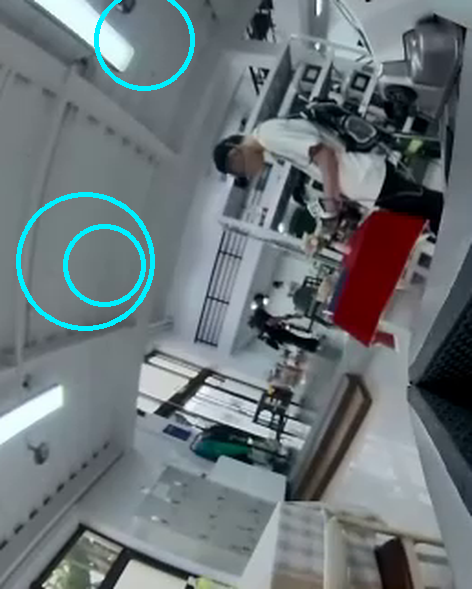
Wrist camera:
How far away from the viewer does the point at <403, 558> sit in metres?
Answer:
0.44 meters.
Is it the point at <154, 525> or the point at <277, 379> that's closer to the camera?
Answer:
The point at <154, 525>.
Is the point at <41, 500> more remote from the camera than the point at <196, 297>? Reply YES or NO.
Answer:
NO.
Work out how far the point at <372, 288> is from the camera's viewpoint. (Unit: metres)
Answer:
1.30 meters.
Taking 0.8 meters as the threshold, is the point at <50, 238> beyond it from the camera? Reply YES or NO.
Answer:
YES.
